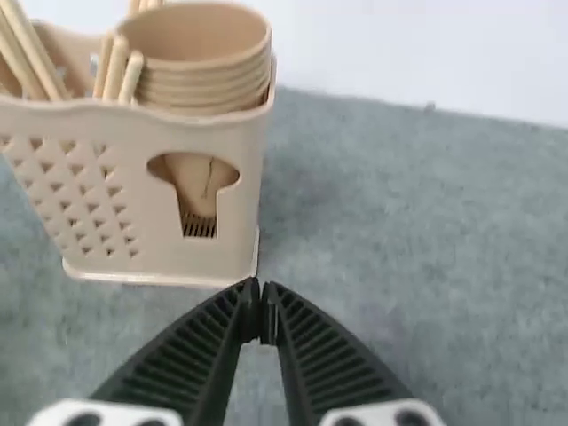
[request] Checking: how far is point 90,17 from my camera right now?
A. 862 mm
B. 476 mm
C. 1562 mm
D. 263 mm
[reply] B
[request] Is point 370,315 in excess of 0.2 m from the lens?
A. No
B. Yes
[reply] B
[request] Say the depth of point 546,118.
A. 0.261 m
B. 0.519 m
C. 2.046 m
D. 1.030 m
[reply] B
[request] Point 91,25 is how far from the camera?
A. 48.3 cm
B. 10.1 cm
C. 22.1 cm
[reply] A
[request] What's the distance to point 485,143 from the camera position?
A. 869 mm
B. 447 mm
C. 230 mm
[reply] B
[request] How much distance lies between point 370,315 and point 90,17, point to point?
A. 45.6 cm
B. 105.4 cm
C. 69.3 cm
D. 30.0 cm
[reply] A
